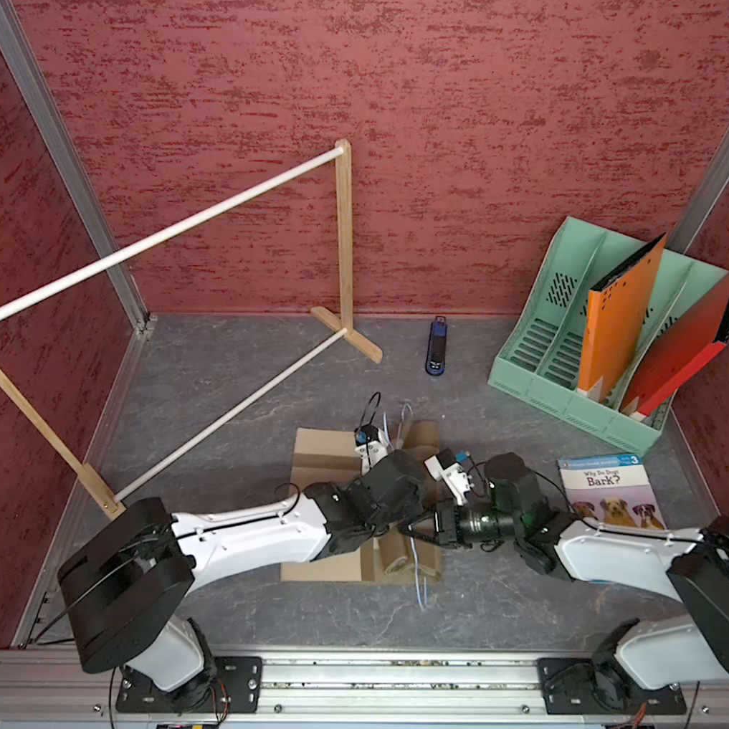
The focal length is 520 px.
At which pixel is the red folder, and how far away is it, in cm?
(725, 300), 83.6 cm
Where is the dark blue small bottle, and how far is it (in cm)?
(435, 363), 112.0 cm
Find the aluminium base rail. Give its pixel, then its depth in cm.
(502, 689), 76.6 cm
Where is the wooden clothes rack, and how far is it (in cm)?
(110, 502), 89.6 cm
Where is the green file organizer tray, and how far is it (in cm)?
(537, 358), 115.1 cm
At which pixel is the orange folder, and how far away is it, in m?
(614, 313), 0.872 m
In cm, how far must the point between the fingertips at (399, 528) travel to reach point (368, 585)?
11.8
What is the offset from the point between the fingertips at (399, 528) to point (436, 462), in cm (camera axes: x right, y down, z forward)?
5.9, -10.3, 0.4
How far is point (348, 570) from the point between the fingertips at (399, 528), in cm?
12.2
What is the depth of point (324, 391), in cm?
110.1
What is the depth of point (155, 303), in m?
1.26
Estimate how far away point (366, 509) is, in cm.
64.5
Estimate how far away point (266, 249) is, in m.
1.12
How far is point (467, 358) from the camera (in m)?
1.16
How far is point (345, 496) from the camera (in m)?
0.66
